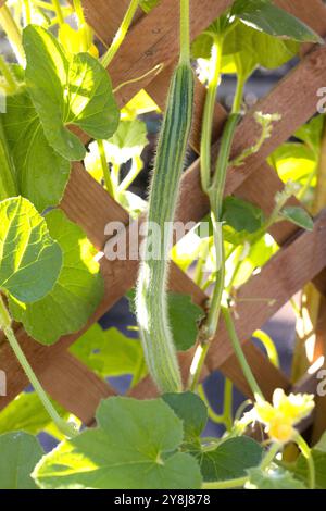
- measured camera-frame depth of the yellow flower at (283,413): 838 millimetres
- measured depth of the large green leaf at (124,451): 868 millimetres
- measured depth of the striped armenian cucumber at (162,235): 1018 millimetres
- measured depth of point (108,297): 1230 millimetres
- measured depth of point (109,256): 1207 millimetres
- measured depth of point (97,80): 1052 millimetres
